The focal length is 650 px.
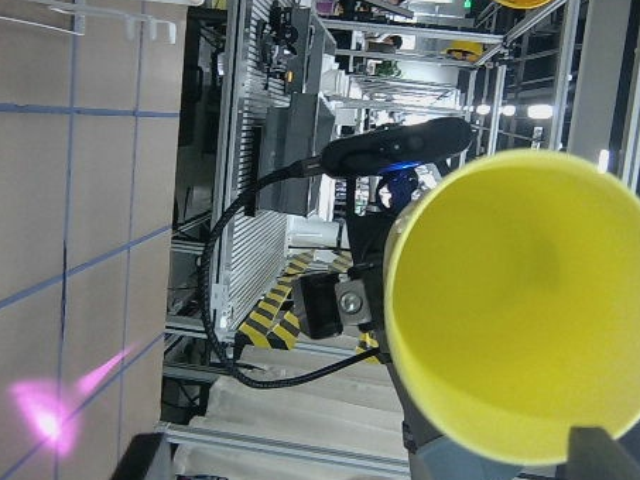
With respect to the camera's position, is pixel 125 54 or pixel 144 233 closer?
pixel 125 54

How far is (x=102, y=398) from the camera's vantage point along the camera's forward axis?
1055mm

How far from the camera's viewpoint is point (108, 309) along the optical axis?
1.022m

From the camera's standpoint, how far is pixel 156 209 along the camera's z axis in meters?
1.136

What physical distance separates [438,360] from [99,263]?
0.790 meters

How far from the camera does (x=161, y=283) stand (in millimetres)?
1219

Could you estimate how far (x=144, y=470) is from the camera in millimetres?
131

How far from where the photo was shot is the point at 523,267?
28.4 cm

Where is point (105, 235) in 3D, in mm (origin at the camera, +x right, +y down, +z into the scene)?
(-320, -8, 974)

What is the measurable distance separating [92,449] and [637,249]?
993mm

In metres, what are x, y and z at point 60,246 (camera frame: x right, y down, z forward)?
(-0.341, 0.008, 0.857)

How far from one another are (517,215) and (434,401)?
3.38 inches

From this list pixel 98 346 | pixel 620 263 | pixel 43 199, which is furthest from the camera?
pixel 98 346

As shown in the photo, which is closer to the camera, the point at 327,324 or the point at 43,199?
the point at 327,324

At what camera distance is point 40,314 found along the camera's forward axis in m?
0.837

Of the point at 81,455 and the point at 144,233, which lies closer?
the point at 81,455

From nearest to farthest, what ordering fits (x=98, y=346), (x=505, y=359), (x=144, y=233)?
(x=505, y=359), (x=98, y=346), (x=144, y=233)

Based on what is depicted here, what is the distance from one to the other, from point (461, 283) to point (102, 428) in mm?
928

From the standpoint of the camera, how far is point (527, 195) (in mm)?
265

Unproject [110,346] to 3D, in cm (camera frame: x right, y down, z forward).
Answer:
(-33.4, 17.0, 105.4)

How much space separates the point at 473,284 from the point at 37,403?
0.748m

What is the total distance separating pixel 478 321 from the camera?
0.288 metres

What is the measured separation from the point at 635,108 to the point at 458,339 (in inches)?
39.35
